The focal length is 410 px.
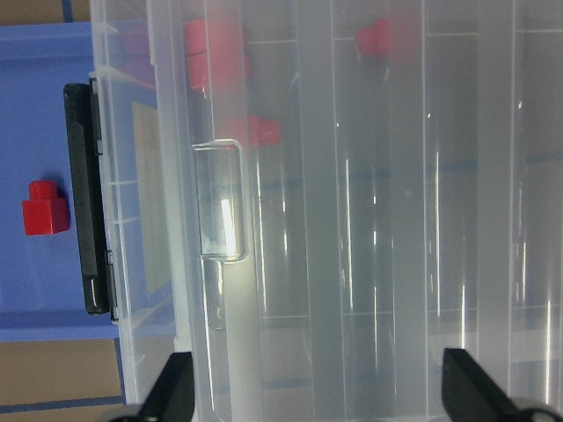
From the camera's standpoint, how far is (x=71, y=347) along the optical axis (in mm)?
477

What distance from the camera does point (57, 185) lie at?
0.46m

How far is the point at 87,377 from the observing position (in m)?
0.48

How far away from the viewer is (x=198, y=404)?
29.2 centimetres

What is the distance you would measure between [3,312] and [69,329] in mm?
91

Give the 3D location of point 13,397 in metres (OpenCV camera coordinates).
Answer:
(-0.324, 0.222, 0.485)

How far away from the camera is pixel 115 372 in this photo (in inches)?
18.94

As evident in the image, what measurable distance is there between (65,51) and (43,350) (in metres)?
0.34

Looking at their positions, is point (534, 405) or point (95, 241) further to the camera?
point (95, 241)

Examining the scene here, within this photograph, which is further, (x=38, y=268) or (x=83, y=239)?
(x=38, y=268)

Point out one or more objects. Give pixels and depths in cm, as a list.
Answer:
- black latch [88, 203]: 30.9 cm
- blue tray [35, 114]: 44.5 cm

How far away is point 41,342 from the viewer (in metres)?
0.47

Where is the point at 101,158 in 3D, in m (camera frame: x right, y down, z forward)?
(-0.131, -0.039, 0.293)

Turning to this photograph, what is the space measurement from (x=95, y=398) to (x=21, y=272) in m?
0.17

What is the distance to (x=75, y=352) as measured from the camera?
0.48 meters

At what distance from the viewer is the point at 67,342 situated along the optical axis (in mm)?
475

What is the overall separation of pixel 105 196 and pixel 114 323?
95 mm

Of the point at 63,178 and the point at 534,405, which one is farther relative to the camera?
the point at 63,178
